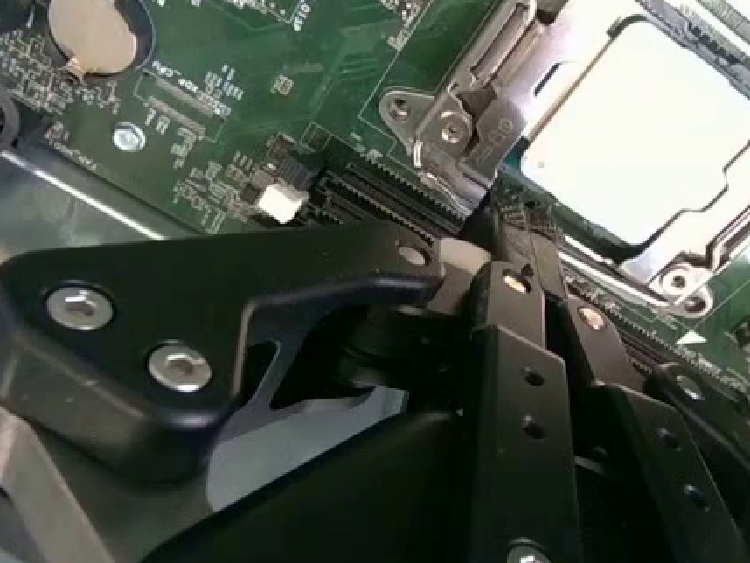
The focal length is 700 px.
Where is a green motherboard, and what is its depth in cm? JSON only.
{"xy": [256, 84], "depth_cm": 16.3}
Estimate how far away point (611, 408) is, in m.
0.098
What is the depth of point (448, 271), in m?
0.123
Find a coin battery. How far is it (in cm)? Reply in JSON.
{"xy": [84, 27], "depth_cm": 15.2}
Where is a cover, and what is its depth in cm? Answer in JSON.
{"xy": [483, 84], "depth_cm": 15.3}
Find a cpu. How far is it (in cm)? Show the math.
Pixel: (640, 137)
Edge pixels: (585, 218), (707, 63)
Size in the image = sqrt((707 - 585)^2 + (218 - 63)^2) = 197 px
Physical size ≈ 4.3 cm
Distance from the camera = focal length * physical size / size in the image = 700 * 4.3 / 197 = 15.3 cm
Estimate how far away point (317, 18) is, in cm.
15.3
